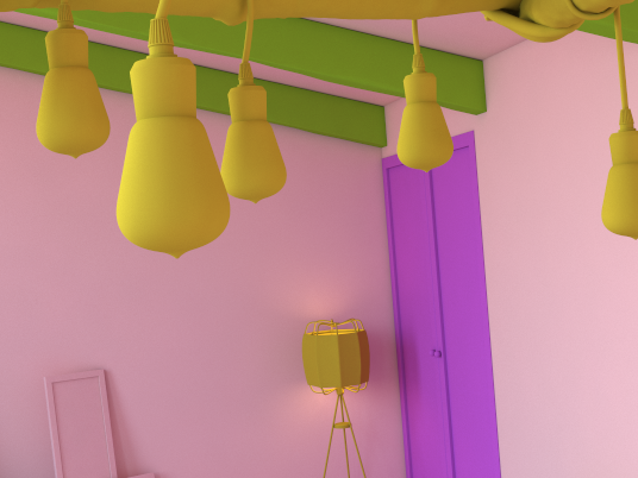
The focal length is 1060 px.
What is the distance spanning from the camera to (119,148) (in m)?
7.11

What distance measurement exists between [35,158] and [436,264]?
108 inches

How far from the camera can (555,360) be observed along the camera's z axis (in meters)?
5.20

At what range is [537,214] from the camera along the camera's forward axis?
17.3 ft

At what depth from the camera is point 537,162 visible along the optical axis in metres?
5.22

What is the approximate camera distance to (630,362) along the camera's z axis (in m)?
4.53

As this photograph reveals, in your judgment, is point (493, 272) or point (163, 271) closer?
point (493, 272)

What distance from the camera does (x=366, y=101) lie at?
7384mm

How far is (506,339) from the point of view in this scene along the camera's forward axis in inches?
226

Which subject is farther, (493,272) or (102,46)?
(102,46)

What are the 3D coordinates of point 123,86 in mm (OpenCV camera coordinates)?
(-1308, -1022, 6994)

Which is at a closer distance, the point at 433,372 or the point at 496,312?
the point at 496,312

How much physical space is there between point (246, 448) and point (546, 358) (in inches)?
107

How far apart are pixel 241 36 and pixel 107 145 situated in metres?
2.00

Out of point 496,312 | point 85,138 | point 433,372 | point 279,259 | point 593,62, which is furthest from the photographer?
point 279,259

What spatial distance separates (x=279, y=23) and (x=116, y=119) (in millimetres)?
2025

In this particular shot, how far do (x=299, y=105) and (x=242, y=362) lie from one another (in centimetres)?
182

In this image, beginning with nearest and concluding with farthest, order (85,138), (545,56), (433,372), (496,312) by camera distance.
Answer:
1. (85,138)
2. (545,56)
3. (496,312)
4. (433,372)

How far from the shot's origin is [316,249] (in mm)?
7438

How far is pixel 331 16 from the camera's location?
1740mm

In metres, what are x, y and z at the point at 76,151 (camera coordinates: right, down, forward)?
(-0.33, -0.12, 1.44)

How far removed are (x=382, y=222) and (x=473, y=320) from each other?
154 cm

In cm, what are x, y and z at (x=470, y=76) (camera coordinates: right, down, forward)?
(82, -88, 574)
